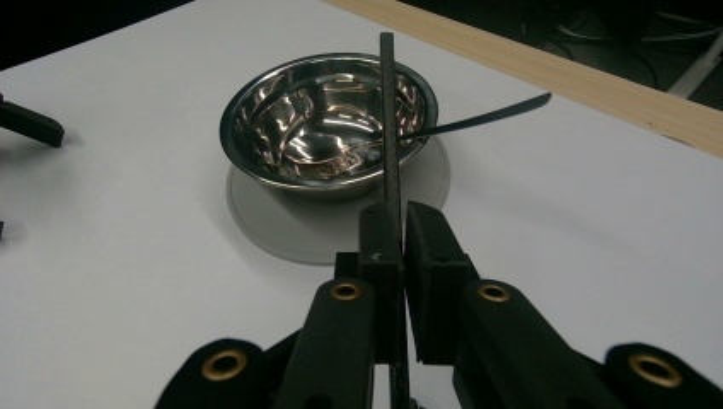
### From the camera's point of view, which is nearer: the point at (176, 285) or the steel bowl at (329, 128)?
point at (176, 285)

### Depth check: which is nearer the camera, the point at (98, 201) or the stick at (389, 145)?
stick at (389, 145)

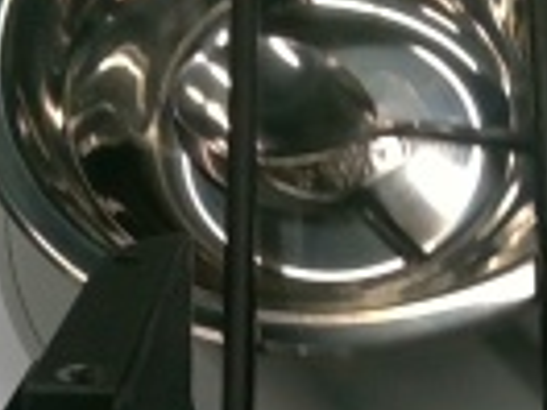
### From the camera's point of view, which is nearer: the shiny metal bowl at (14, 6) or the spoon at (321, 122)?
shiny metal bowl

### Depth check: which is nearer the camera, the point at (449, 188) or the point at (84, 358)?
point at (84, 358)

